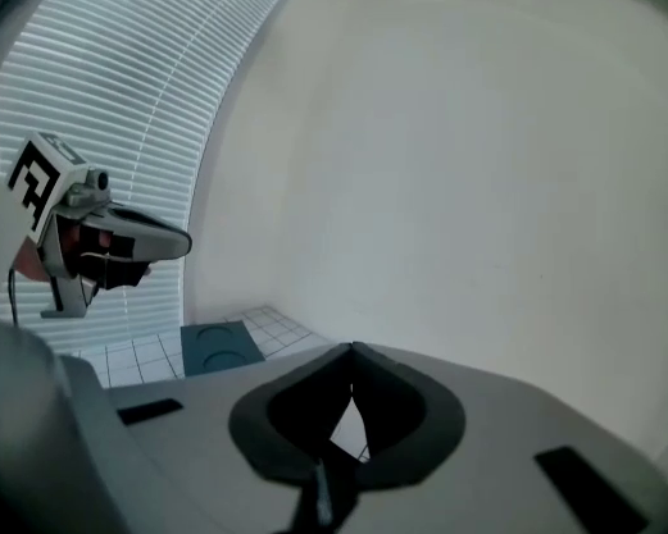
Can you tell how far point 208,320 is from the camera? Roughly 0.538 metres.
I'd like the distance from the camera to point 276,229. Roughly 0.665 metres.
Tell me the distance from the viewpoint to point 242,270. Roughly 0.601 metres.
